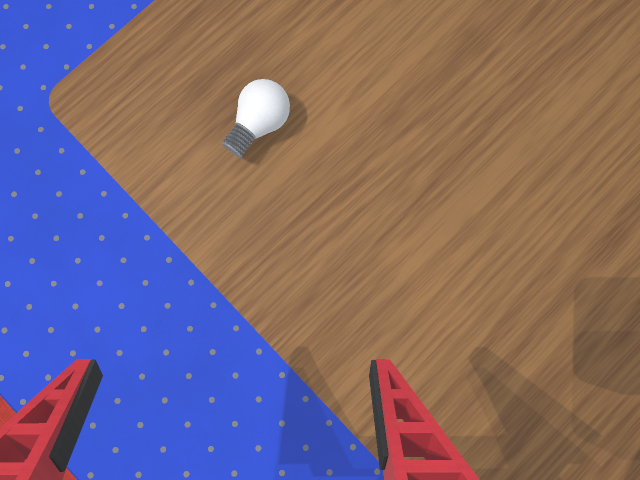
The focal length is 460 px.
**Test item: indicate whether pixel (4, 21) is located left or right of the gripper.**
left

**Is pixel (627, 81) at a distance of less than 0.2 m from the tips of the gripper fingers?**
no

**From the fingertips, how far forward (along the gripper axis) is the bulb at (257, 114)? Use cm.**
12.6 cm

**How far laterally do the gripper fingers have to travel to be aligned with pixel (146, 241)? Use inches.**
2.4 in left

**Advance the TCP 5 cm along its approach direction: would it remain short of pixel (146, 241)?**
yes

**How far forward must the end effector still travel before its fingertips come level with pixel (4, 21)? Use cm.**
18.4 cm

